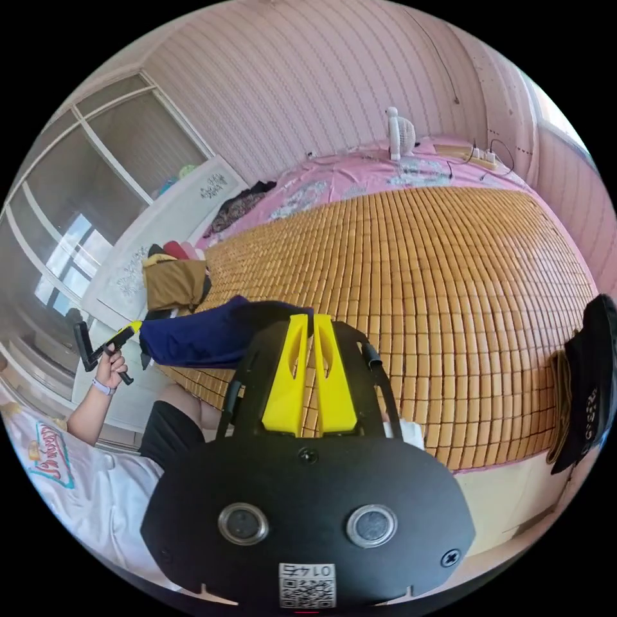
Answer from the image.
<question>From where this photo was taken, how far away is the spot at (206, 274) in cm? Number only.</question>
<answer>81.6</answer>
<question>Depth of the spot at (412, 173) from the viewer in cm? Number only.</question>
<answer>62.3</answer>
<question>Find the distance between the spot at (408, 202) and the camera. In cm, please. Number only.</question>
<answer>53.3</answer>
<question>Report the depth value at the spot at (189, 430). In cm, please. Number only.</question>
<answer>43.2</answer>
